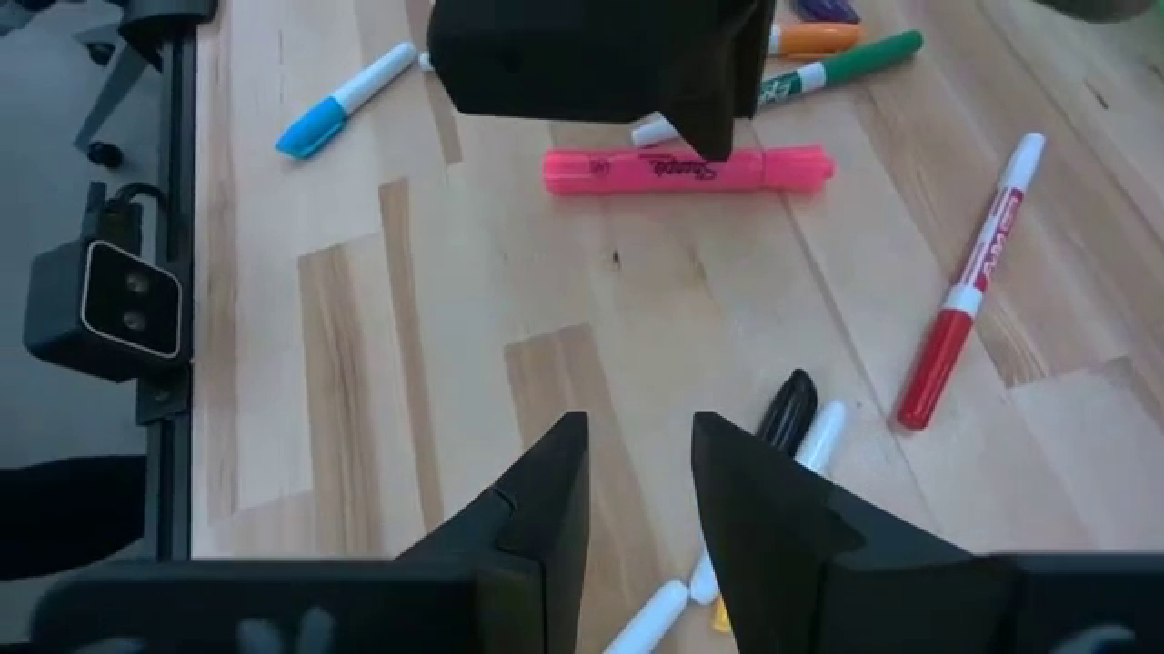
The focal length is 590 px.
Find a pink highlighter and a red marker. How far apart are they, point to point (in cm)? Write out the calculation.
Pink highlighter: at (690, 168), depth ≈ 24.7 cm
Red marker: at (963, 300), depth ≈ 21.6 cm
Difference in the image plane ≈ 11.1 cm
Depth difference = 24.7 − 21.6 = 3.1 cm
Distance = √(difference in the image plane² + depth difference²) = √(11.1² + 3.1²) = 11.5 cm
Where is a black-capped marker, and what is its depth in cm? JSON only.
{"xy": [786, 409], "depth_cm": 21.2}
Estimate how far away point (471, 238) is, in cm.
26.9
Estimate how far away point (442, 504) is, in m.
0.228
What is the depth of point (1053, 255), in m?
0.227
